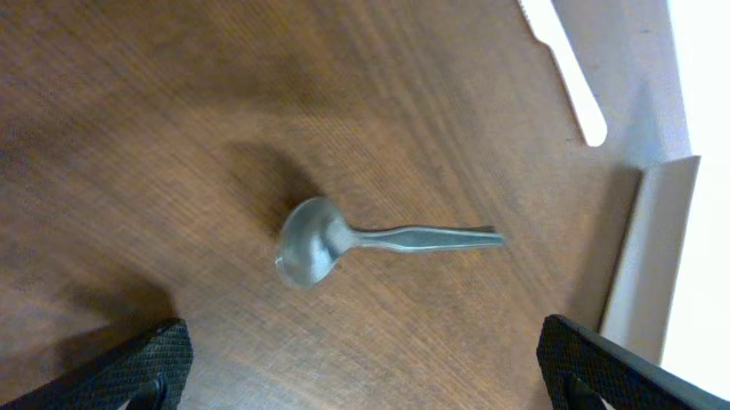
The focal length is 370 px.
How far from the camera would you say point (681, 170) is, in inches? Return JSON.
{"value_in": 12.7}

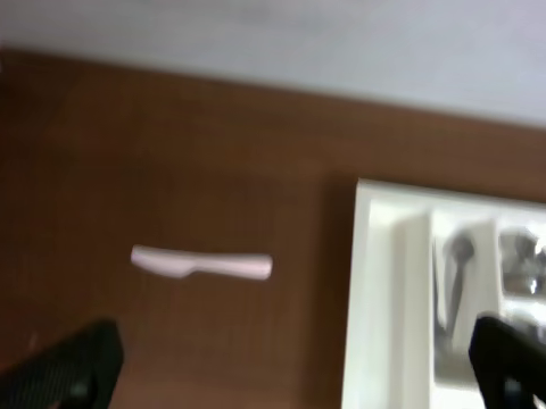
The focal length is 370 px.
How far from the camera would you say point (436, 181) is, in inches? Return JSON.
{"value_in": 19.8}

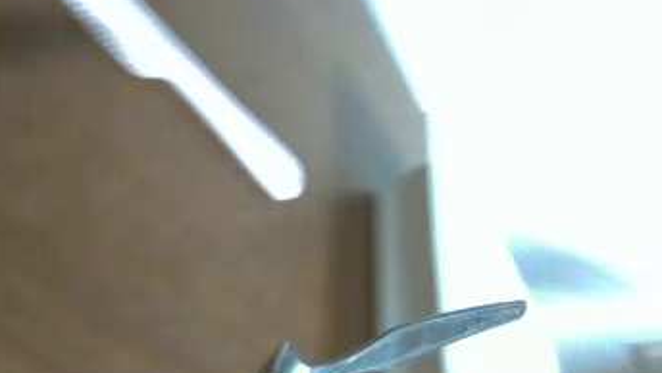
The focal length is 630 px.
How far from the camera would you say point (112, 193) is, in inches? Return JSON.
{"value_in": 7.4}

